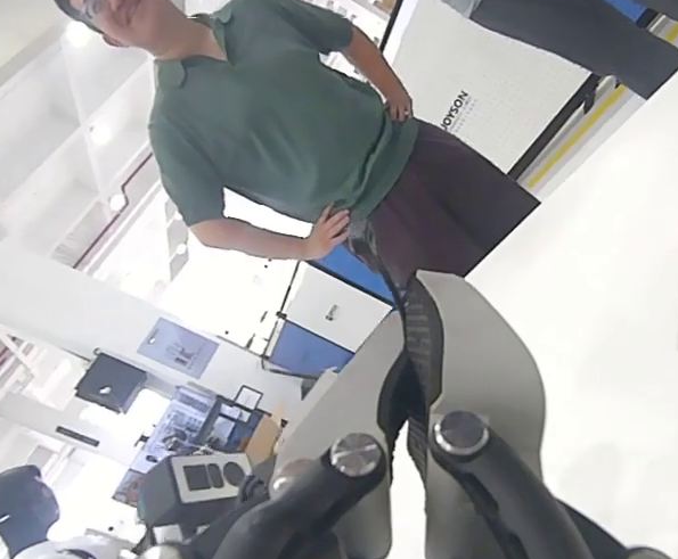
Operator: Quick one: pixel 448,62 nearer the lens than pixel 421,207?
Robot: no
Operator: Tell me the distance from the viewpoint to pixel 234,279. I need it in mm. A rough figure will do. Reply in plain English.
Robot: I'd estimate 4851 mm.
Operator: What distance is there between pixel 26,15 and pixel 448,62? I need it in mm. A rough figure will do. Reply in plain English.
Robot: Somewhere around 2715 mm.
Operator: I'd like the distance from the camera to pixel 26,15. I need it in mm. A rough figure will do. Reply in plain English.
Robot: Depth: 3607 mm.
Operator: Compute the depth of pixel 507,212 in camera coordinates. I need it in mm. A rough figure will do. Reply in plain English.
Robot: Maybe 1155 mm.
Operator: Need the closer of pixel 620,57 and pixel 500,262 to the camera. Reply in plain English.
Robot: pixel 500,262
